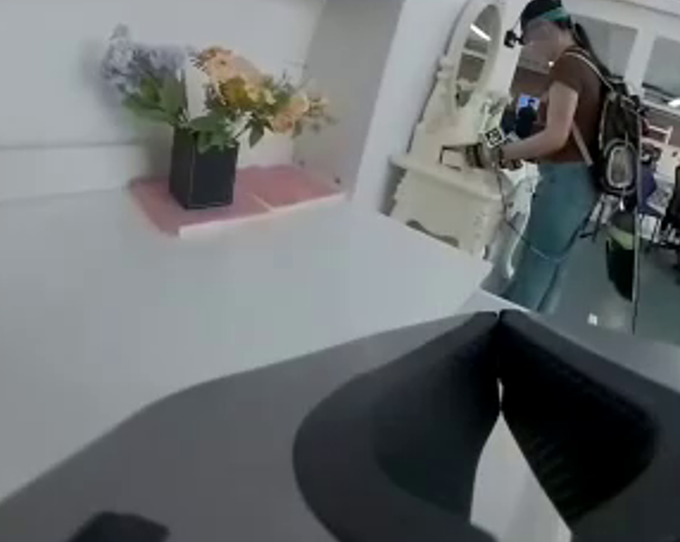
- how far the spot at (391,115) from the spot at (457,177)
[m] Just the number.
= 0.343
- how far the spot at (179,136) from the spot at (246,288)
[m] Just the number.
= 0.290
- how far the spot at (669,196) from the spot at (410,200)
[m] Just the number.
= 2.952
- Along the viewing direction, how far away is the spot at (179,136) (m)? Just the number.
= 0.618
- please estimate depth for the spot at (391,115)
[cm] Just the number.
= 123.4
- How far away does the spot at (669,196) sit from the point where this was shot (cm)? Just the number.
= 238.7
